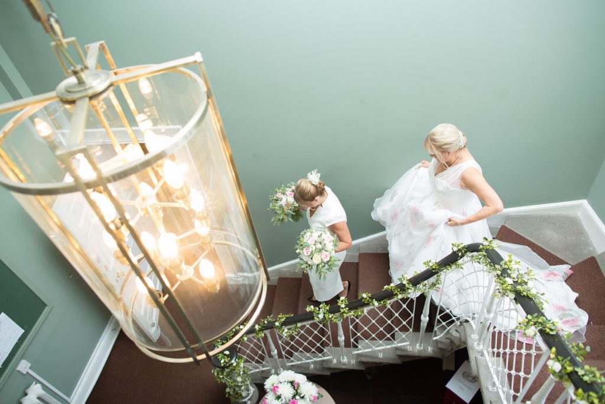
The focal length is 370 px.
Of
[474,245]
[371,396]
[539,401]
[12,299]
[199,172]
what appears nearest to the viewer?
[199,172]

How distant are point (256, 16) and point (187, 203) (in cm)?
214

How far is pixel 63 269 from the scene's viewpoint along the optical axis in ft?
11.5

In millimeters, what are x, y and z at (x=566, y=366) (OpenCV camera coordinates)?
(1171, 728, 1644)

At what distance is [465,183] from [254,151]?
1.90 meters

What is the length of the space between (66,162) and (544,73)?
3.40 metres

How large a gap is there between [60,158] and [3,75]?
309 cm

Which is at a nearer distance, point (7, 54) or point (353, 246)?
point (7, 54)

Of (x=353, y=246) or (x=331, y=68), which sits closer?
(x=331, y=68)

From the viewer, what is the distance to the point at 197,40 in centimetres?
292

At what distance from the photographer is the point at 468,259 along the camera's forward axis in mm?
2547

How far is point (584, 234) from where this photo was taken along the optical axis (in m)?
3.66

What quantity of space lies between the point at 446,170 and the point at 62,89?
2.57 metres

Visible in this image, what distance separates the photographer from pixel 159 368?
393cm

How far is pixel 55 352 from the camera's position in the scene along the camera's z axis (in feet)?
11.2

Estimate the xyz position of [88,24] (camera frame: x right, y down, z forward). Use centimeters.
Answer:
(-165, -137, 287)

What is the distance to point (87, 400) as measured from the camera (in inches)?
149

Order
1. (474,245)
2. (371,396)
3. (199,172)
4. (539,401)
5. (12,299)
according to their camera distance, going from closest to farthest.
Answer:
(199,172) → (539,401) → (474,245) → (12,299) → (371,396)

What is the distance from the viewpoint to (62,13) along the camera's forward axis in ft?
9.28

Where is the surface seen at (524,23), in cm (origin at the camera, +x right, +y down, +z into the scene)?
(163, -131, 273)

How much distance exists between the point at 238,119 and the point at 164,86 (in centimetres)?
210

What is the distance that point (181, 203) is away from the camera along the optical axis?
1.23 metres

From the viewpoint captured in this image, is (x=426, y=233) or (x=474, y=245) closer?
(x=474, y=245)
